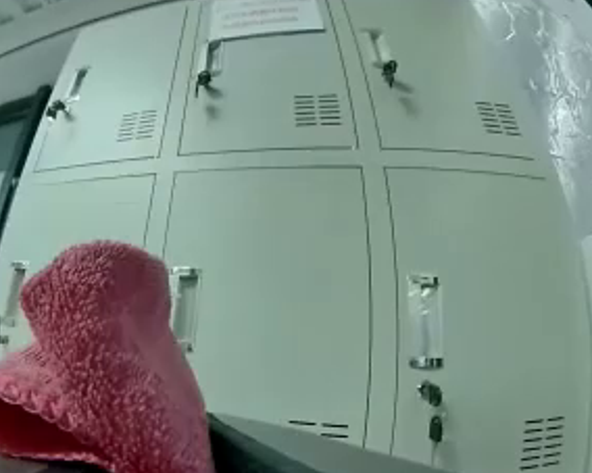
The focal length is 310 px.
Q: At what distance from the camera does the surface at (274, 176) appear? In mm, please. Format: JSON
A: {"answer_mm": 431}
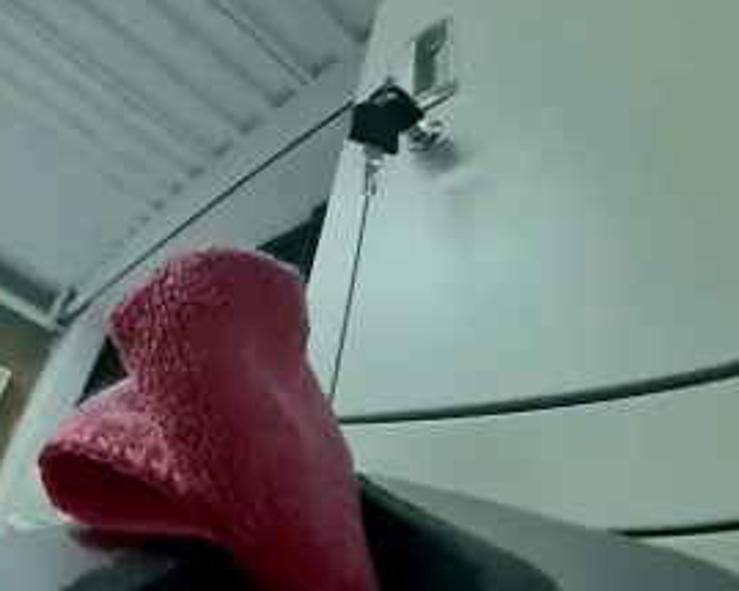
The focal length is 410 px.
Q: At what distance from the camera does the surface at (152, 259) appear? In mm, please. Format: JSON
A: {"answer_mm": 2482}
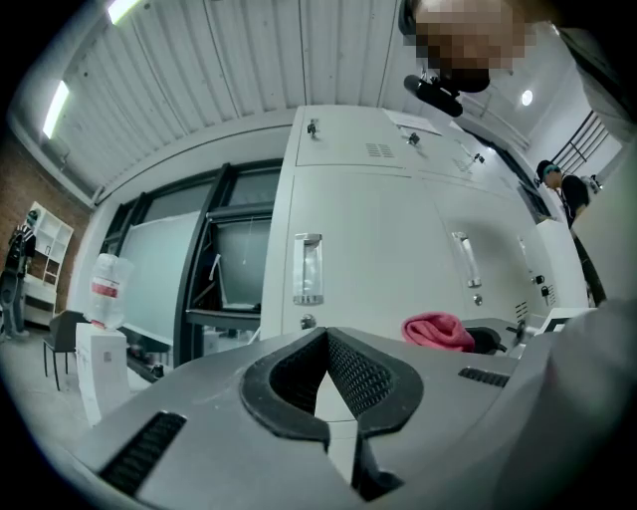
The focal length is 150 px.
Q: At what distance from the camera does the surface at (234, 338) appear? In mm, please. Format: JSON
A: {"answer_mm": 1044}
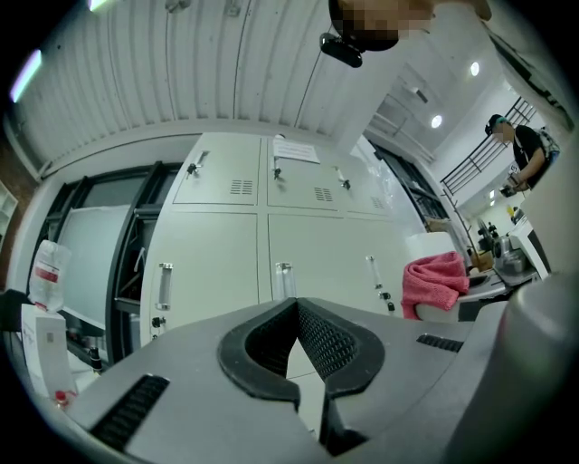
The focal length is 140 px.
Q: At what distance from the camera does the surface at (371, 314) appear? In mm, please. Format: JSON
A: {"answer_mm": 67}
